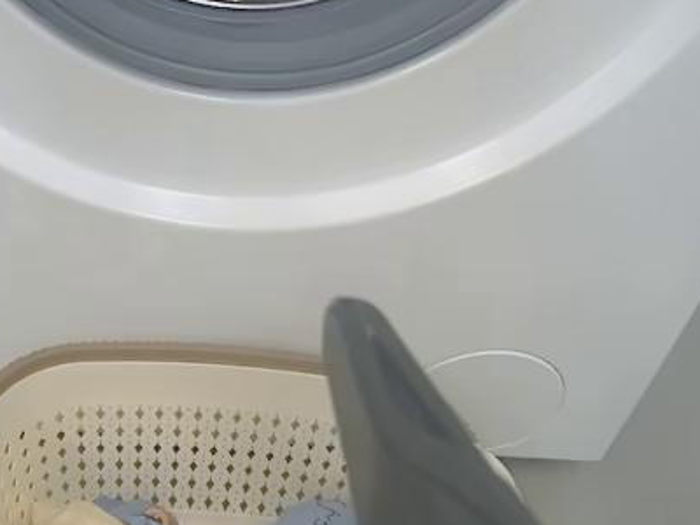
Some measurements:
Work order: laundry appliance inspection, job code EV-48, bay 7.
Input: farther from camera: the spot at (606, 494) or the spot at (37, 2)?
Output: The spot at (606, 494)
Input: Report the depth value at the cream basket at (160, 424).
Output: 53.6 cm
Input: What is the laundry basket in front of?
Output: A white front-loading washing machine
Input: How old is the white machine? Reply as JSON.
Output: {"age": null, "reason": "can't tell from the photo"}
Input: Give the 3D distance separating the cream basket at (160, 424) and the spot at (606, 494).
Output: 32.0 cm
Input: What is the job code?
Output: EV-48
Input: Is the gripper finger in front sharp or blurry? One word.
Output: Blurry
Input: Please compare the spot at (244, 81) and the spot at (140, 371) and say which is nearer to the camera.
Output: The spot at (244, 81)
